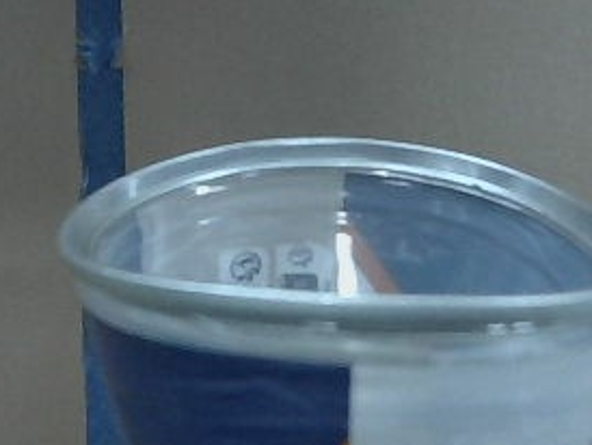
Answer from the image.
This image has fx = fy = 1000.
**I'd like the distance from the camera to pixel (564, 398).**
9.6 inches

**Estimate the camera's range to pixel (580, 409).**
9.9 inches

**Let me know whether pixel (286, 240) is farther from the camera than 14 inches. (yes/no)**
no

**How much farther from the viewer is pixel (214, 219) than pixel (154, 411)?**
2.6 inches

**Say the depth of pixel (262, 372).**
6.2 inches

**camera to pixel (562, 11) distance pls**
9.6 inches

